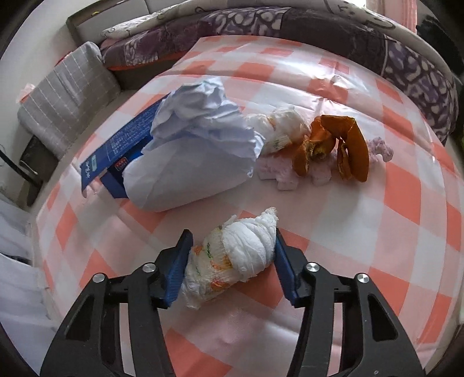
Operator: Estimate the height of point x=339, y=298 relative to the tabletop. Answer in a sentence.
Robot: Measured up from the tabletop, point x=339, y=298 is at 4.5 cm.
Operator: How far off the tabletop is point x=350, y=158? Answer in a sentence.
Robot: Relative to the tabletop, the height of point x=350, y=158 is 2.1 cm.
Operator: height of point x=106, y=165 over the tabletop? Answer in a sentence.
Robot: Relative to the tabletop, the height of point x=106, y=165 is 3.6 cm.
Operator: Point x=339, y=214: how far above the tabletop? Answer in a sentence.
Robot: Point x=339, y=214 is 0.0 cm above the tabletop.
